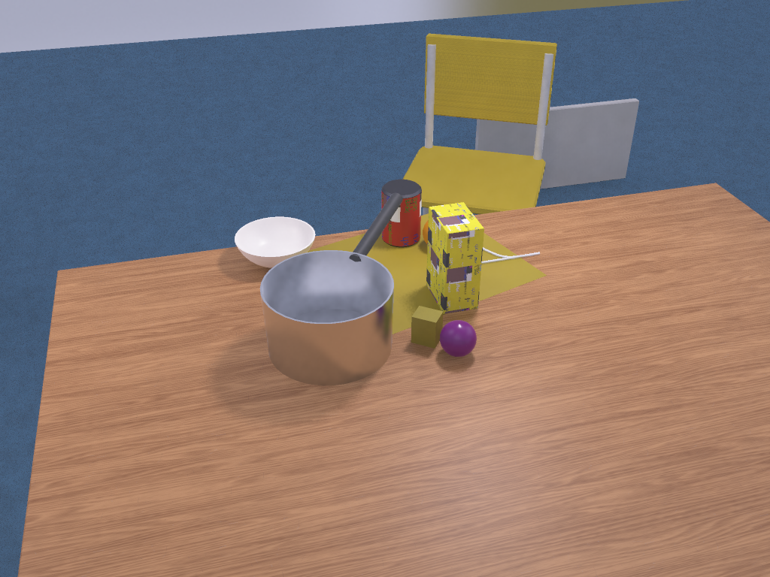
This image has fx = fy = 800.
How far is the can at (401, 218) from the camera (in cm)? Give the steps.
Physical size ≈ 12.4 cm
Edges: (401, 179), (401, 246)
Apparent size = 246 - 179 = 67 px
Distance = focal length · physical size / apparent size = 800 · 12.4 / 67 = 148.1 cm
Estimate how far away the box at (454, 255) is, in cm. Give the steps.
Physical size ≈ 18.0 cm
Edges: (453, 312), (456, 203)
Apparent size = √((456 - 453)² + (312 - 203)²) = 109 px
Distance = focal length · physical size / apparent size = 800 · 18.0 / 109 = 132.1 cm
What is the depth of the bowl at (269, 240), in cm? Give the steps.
Physical size ≈ 13.4 cm
Edges: (242, 253), (308, 224)
Apparent size = √((308 - 242)² + (253 - 224)²) = 72 px
Distance = focal length · physical size / apparent size = 800 · 13.4 / 72 = 148.9 cm
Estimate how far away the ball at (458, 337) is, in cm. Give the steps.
Physical size ≈ 5.4 cm
Edges: (458, 320), (458, 356)
Apparent size = 356 - 320 = 36 px
Distance = focal length · physical size / apparent size = 800 · 5.4 / 36 = 120.0 cm
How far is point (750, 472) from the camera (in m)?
1.041
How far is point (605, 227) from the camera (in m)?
1.579
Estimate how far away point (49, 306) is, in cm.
281.1
